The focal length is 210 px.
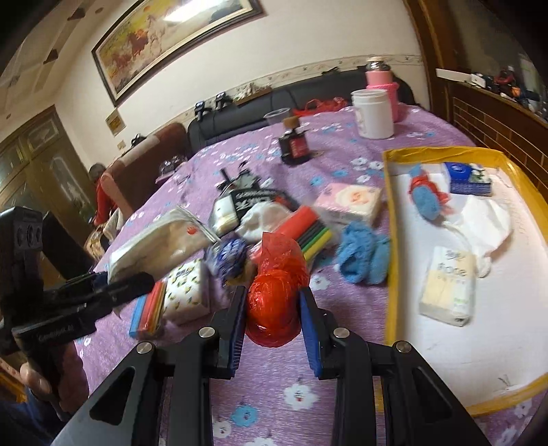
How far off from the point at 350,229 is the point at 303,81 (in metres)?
1.613

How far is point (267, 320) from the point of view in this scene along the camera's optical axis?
9.9cm

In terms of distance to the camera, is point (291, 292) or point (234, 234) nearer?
point (291, 292)

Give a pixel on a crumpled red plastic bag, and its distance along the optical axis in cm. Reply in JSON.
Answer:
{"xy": [274, 295], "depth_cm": 10.4}

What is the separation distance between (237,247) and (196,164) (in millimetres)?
557

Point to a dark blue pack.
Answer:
[469, 178]

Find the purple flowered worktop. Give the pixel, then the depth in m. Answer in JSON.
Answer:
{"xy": [274, 395], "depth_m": 0.134}

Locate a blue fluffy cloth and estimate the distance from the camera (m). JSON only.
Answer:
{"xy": [363, 254], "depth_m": 0.167}

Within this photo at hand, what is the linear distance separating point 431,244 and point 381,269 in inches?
3.00

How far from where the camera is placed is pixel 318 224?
214 mm

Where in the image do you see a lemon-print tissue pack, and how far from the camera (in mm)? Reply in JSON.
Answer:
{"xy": [187, 292], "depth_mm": 216}

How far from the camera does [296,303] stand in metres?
0.110

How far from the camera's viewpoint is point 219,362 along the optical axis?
0.213 feet

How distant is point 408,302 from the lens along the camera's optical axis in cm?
14.8

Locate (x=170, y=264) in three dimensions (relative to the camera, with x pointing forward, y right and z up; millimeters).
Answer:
(156, -82, -23)

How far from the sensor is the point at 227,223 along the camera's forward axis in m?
0.253

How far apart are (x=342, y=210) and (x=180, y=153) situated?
1889mm

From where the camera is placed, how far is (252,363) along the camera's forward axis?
0.161 meters

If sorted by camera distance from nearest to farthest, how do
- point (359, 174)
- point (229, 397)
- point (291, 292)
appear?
point (291, 292), point (229, 397), point (359, 174)

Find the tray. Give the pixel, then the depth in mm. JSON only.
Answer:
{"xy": [411, 247], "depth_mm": 183}

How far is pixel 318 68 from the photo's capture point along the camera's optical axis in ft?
4.106

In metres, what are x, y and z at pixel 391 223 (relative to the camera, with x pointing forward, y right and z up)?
(0.178, 0.116, 0.013)

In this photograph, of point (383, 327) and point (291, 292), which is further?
point (383, 327)
